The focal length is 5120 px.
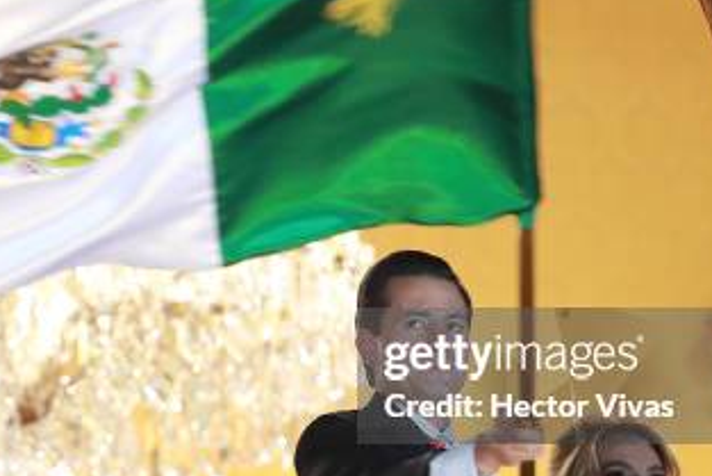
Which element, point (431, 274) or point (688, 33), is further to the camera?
point (688, 33)

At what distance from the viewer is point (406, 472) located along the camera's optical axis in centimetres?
819

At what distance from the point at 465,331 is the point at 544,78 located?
6.82 metres

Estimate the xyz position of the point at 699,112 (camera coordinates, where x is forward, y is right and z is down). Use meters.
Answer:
(15.82, 1.06, -0.39)

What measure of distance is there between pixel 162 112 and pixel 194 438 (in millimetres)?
5934

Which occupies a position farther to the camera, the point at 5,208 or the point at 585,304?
the point at 585,304

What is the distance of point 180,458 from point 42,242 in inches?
253

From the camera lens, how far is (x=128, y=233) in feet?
26.9

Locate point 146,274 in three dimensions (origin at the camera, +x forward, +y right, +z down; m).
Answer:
(13.36, -0.55, 0.10)

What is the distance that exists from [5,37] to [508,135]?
32.1 inches

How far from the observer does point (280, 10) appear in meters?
8.34

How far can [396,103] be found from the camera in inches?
322

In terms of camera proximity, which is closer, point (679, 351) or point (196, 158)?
point (196, 158)

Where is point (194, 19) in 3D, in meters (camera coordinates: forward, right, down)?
(8.39, -0.26, -0.36)

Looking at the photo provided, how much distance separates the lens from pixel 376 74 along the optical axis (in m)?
8.22

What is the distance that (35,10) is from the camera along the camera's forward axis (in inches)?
324

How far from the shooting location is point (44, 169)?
815 cm

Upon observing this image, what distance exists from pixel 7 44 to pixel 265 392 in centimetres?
595

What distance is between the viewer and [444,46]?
8.18 meters

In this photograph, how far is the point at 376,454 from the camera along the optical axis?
843 centimetres

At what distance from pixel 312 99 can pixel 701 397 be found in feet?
21.6
